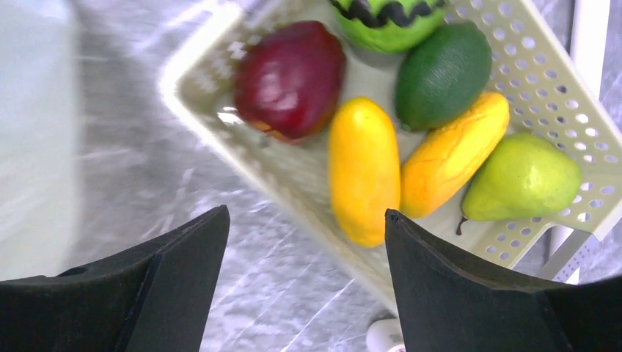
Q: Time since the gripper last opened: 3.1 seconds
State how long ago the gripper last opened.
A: The gripper last opened 3.1 seconds ago.
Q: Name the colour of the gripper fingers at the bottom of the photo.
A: Black
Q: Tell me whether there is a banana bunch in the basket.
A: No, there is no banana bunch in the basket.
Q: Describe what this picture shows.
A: A black two-fingered gripper is over a beige basket with holes in its side, which holds several fruit-like items and sits on a grey patterned surface.
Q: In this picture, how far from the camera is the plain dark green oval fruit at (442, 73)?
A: 22 centimetres
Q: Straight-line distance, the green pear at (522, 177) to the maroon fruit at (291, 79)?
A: 20 centimetres
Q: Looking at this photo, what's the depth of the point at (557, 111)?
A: 24 centimetres
